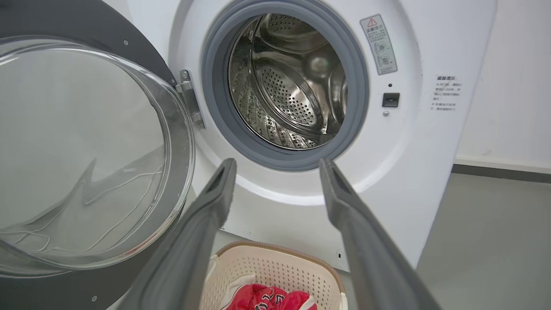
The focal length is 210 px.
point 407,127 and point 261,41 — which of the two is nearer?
point 407,127

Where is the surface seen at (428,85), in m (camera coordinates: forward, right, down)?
(0.278, 0.209, -0.091)

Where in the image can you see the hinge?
[189,101]

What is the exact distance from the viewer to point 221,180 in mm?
95

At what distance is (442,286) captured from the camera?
0.52m

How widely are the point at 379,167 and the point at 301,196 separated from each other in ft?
0.63

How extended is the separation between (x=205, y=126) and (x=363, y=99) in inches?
14.46

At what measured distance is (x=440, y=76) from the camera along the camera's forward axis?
0.27 meters

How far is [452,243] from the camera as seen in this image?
0.61 m

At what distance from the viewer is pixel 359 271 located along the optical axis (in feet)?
0.21

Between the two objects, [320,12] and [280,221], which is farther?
[280,221]

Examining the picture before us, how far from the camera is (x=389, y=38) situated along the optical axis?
0.29m

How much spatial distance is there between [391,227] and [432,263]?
30.1 cm

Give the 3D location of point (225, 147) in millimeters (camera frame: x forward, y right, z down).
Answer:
(538, -119, -16)

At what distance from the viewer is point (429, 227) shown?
0.39 m

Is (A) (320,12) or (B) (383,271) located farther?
(A) (320,12)

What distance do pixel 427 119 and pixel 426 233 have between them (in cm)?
23.2

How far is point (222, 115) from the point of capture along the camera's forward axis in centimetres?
50.3
